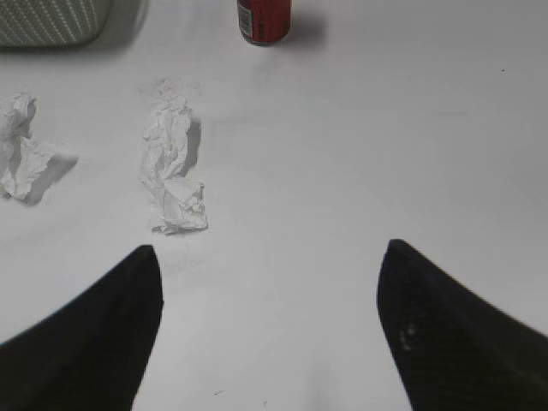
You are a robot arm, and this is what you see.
<question>Estimate the straight-line distance from the gripper tips to the basket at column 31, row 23. Tell me briefly.</question>
<answer>My estimate: 410 mm.</answer>
